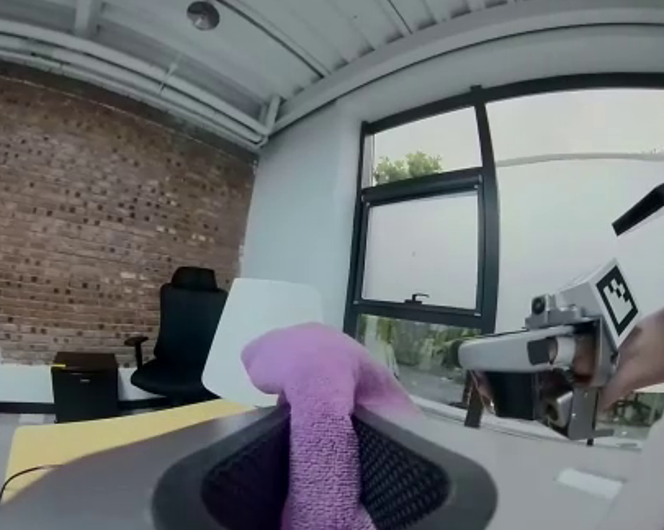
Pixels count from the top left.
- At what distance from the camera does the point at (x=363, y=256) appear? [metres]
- Approximately 1.82 m
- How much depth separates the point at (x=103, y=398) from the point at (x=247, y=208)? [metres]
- Approximately 1.39 m
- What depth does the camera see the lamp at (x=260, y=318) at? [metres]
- Approximately 0.34 m
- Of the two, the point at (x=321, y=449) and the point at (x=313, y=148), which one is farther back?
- The point at (x=313, y=148)
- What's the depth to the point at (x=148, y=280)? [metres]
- Approximately 1.67 m
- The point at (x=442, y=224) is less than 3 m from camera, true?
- Yes
